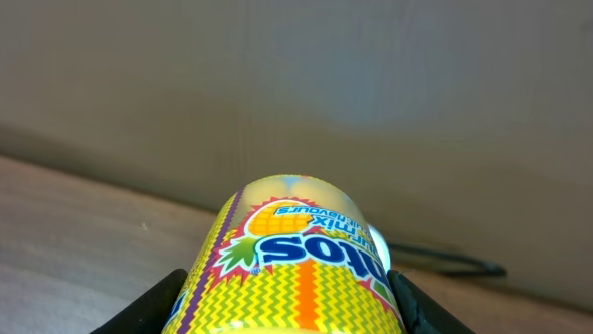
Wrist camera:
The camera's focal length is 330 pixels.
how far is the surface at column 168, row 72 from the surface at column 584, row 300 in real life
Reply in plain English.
roughly 37 centimetres
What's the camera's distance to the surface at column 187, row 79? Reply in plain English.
About 23 centimetres from the camera.
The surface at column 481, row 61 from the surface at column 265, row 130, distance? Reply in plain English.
roughly 14 centimetres
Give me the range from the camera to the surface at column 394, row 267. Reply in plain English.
It's 29 centimetres away.
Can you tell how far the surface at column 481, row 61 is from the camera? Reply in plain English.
Roughly 17 centimetres from the viewpoint.
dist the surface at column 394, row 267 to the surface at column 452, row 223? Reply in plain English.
Looks like 7 centimetres.
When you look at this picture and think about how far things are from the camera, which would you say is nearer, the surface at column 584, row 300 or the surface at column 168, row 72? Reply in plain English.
The surface at column 168, row 72, by the look of it.
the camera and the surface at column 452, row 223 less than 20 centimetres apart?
no
